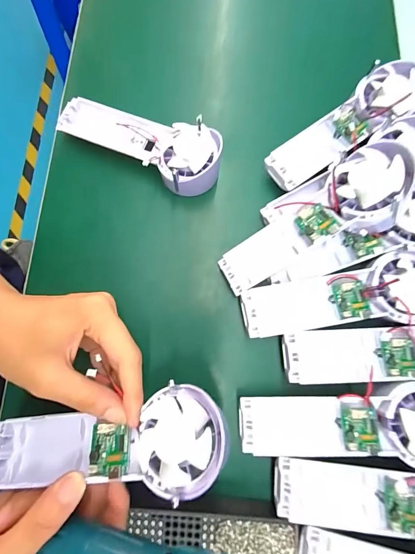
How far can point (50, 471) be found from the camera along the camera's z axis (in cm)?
22.1

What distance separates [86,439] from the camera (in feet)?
0.756

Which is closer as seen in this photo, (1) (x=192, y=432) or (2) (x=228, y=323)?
(1) (x=192, y=432)

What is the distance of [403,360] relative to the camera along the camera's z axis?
0.872ft

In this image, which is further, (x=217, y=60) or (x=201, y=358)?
(x=217, y=60)

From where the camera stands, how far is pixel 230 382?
11.06 inches

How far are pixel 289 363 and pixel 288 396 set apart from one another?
0.085 feet

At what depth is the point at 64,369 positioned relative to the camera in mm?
200

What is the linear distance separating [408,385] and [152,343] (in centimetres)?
22.3

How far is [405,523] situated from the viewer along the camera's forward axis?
0.815 ft

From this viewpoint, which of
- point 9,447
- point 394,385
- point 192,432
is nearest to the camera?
point 192,432

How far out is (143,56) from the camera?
72.3 cm

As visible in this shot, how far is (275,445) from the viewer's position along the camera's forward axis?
254 millimetres

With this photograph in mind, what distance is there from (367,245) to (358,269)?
2.7 cm

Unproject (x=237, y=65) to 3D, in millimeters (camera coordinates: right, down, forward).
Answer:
(81, -565, 740)

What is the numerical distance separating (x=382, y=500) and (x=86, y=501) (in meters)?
0.226

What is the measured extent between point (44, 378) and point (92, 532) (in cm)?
10.3

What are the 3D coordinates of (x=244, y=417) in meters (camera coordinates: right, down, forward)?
(0.030, 0.114, 0.259)

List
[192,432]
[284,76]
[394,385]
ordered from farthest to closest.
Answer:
[284,76] → [394,385] → [192,432]

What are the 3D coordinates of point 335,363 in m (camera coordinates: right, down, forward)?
(0.107, 0.070, 0.264)

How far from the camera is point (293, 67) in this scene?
0.701 metres

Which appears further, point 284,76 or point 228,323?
point 284,76

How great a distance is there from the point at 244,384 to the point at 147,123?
10.57 inches
